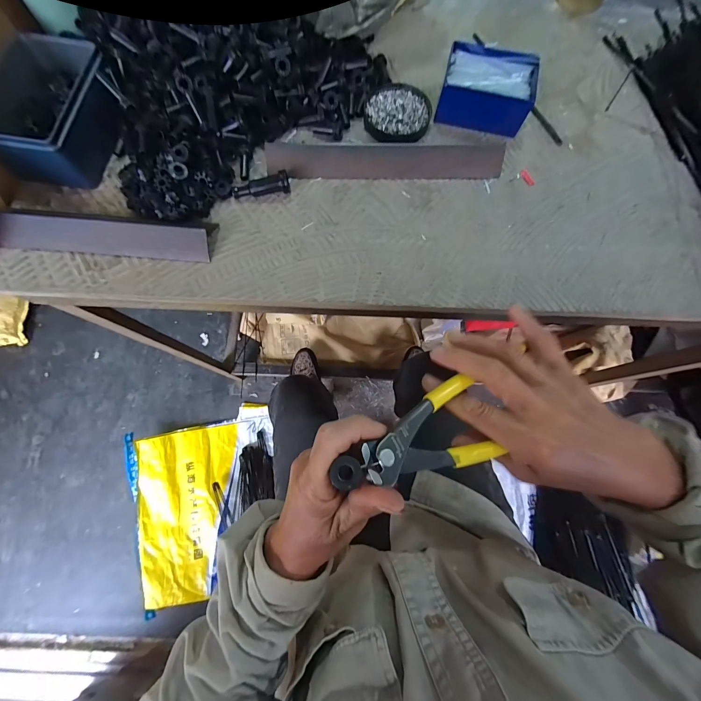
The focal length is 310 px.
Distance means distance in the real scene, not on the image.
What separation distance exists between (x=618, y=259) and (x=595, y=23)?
0.416m

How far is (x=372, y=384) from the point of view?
1.122 m

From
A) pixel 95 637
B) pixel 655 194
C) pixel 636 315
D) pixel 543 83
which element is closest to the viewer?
pixel 636 315

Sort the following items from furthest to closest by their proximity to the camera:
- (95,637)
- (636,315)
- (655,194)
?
(95,637), (655,194), (636,315)

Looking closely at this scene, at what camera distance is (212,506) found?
3.330 feet

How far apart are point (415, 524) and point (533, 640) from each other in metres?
0.217

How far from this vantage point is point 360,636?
20.1 centimetres

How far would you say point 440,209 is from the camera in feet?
1.215

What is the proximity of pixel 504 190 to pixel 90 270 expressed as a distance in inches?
19.37

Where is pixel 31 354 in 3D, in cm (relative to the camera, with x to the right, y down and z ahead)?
(-118.2, 1.5, 114.4)

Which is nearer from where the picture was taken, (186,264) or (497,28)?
(186,264)

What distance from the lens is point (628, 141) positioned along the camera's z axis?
0.408m

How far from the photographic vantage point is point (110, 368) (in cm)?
114.3

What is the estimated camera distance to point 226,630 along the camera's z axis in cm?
21.2

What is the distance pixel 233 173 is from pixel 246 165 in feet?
0.060

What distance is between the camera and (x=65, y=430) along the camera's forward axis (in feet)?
3.641

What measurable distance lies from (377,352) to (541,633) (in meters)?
0.848

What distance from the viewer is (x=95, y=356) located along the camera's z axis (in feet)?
3.779

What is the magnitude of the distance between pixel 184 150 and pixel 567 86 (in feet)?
1.705

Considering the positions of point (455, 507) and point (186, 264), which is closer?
point (186, 264)

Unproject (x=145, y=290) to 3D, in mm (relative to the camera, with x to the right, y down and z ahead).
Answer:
(-224, -66, 338)

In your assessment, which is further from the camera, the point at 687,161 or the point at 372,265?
the point at 687,161

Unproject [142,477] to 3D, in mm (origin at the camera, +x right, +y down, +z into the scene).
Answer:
(-675, 413, 1001)
